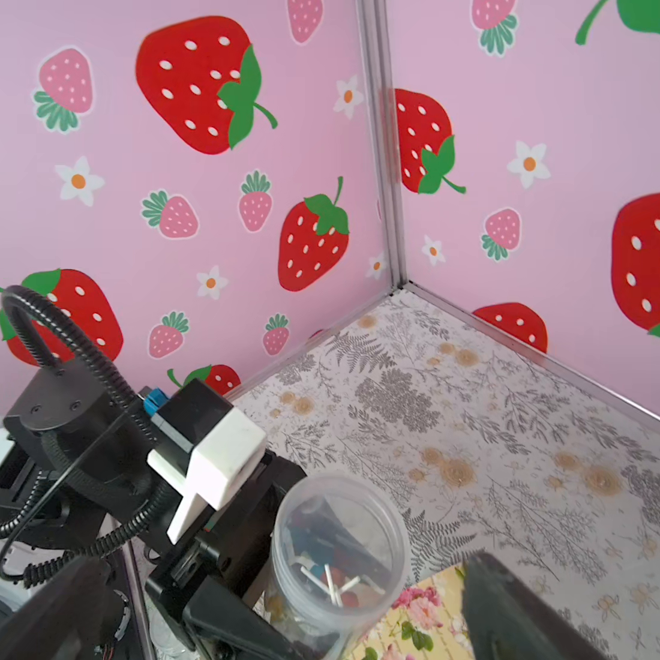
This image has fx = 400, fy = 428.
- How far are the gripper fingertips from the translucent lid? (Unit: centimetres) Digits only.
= 9.5
